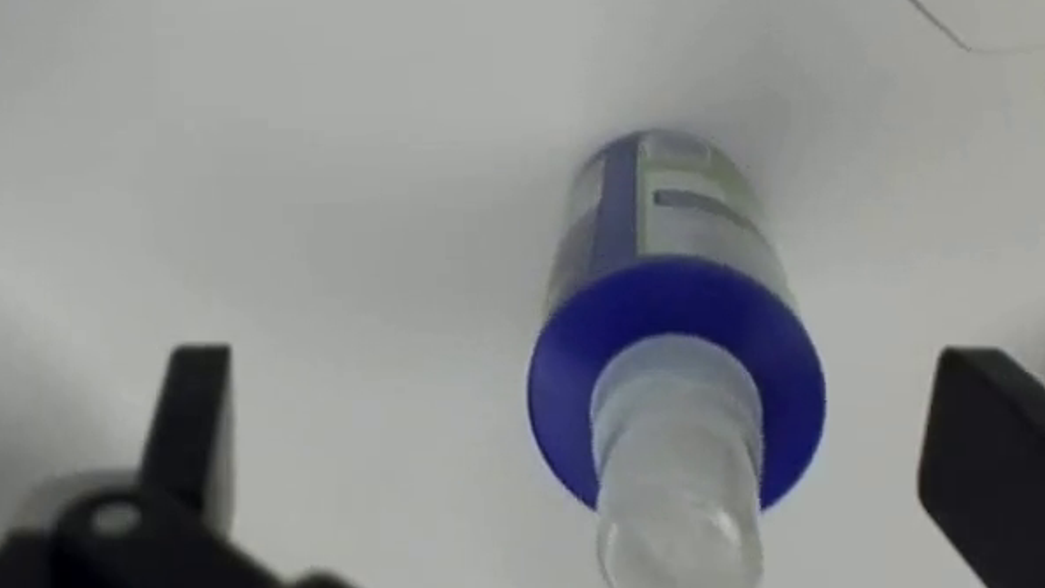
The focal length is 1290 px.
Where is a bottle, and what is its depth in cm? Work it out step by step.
Pixel: (679, 365)
Endpoints: (535, 434), (804, 327)
Size in the image = sqrt((804 - 535)^2 + (434 - 327)^2) = 289 px
Physical size ≈ 5.1 cm
Depth = focal length * physical size / size in the image = 1290 * 5.1 / 289 = 22.8 cm
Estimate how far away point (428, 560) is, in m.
0.400
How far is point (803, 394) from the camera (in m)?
0.223
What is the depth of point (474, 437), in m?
0.386
